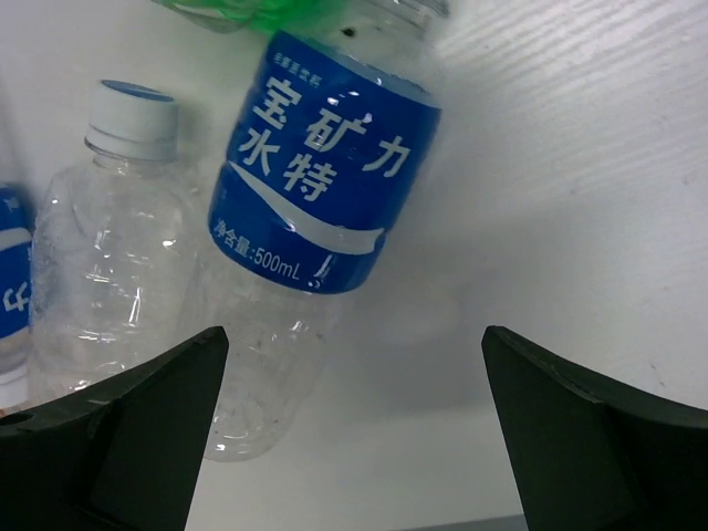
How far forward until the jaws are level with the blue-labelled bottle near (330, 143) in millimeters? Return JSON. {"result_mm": 27}
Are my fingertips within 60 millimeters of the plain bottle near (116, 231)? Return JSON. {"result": false}
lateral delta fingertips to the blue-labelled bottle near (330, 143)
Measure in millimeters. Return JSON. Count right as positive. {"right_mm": -6}
